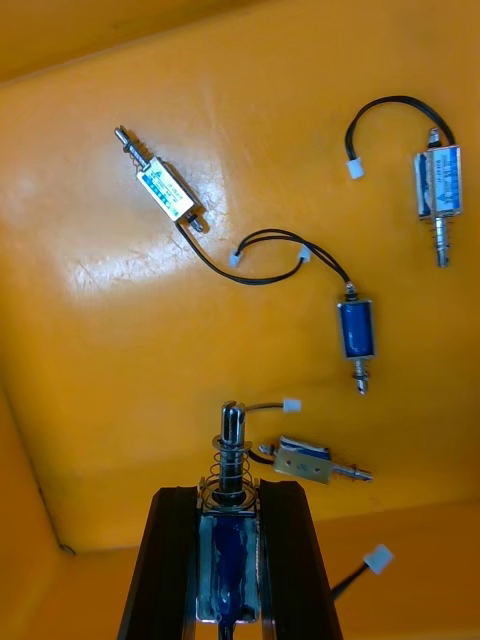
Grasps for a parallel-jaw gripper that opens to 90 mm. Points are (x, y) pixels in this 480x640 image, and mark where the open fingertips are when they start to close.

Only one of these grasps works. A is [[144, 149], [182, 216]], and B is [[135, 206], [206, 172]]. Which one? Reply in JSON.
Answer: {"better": "B", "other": "too_narrow"}

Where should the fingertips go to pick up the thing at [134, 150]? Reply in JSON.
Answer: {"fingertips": [[135, 205], [193, 159]]}

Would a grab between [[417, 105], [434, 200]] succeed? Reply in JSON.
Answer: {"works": false, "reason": "finger_hits_object"}

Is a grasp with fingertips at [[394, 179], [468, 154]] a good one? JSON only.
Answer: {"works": true}

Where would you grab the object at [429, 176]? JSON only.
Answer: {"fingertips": [[393, 214], [473, 205]]}

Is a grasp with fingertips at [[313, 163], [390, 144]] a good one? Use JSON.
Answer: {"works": true}

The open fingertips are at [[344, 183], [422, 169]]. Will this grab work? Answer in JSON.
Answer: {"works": false, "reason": "blocked"}

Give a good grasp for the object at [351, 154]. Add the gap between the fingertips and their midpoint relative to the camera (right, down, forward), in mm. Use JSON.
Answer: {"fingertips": [[322, 154], [382, 145]], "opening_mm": 28, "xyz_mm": [58, -76, 185]}

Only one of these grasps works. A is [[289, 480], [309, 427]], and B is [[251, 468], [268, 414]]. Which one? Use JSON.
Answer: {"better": "A", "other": "misses"}

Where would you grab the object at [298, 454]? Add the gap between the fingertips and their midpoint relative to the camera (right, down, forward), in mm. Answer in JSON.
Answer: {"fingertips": [[295, 484], [310, 420]], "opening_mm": 40, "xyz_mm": [39, 78, 215]}

